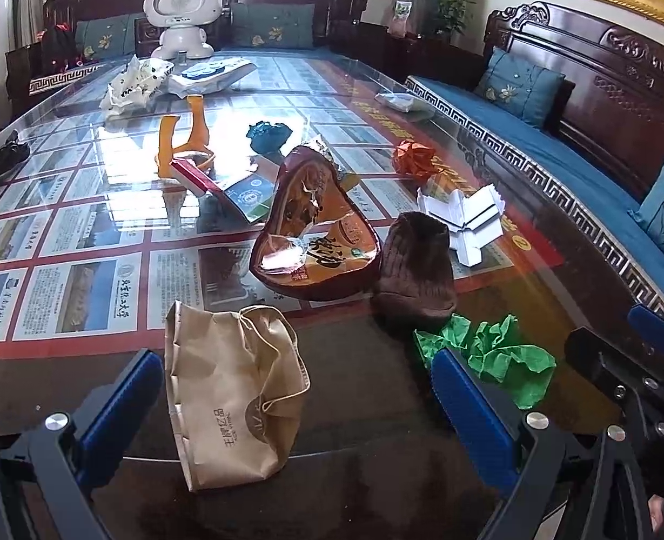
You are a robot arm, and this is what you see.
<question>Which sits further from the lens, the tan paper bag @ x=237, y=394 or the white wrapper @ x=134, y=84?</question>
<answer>the white wrapper</answer>
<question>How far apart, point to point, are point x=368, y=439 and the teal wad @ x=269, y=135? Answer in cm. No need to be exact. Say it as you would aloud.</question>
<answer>thirty centimetres</answer>
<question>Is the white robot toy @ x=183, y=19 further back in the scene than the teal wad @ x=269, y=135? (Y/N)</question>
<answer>Y</answer>
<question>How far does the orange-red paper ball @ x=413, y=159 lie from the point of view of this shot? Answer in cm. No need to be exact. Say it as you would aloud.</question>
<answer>thirty-four centimetres</answer>
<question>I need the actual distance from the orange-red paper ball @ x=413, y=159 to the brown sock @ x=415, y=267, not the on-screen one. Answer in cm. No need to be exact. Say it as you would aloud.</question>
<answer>seventeen centimetres</answer>
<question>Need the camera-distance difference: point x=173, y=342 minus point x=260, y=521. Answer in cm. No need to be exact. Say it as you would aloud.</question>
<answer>three centimetres</answer>
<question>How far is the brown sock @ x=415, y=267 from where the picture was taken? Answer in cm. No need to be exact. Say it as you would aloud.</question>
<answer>twenty-three centimetres</answer>
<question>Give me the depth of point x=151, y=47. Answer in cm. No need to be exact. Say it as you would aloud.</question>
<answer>one hundred eighteen centimetres</answer>
